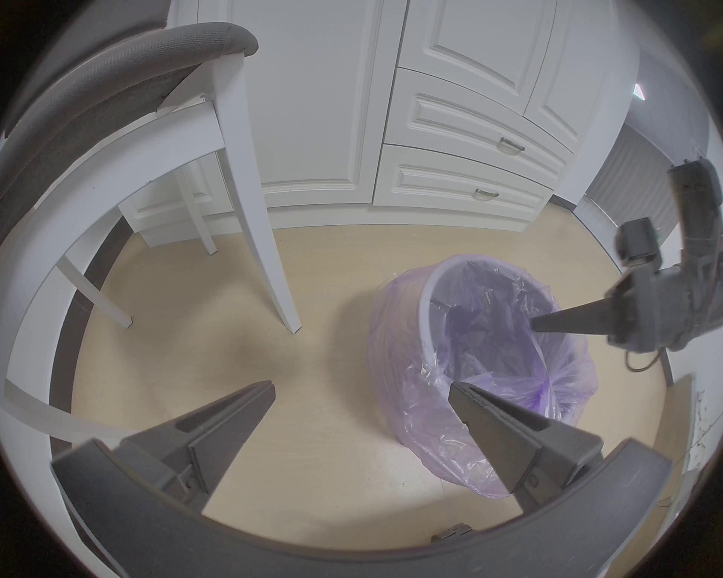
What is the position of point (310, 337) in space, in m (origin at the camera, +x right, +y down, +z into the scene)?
(-0.105, 0.098, 0.389)

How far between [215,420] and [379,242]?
1.889 ft

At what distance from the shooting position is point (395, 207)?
581mm

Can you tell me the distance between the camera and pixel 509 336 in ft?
0.78

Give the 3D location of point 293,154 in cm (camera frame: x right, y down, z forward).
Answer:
(-16.0, -32.2, 39.0)

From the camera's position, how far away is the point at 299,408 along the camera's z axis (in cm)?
30.8

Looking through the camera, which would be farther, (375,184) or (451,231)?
(451,231)

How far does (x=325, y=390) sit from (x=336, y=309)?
0.17m

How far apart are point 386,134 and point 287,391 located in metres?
0.59

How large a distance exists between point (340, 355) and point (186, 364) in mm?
337

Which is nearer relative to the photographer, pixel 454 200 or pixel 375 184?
pixel 375 184

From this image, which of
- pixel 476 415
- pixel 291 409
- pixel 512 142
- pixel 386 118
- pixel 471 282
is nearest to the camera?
pixel 476 415

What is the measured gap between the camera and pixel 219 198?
42.7 centimetres

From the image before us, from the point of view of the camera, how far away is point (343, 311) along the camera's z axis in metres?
0.43

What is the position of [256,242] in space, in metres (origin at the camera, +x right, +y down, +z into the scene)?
(-0.111, -0.051, 0.189)

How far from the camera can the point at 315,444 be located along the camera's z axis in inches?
10.88

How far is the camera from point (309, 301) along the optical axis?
438 millimetres

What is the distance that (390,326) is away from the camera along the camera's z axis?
221mm

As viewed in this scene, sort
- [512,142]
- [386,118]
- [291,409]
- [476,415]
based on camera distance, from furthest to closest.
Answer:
[512,142] → [386,118] → [291,409] → [476,415]

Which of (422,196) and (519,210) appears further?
(519,210)

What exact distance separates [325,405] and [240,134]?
15.30 inches

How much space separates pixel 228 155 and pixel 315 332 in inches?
13.49

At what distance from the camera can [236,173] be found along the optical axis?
0.423 ft
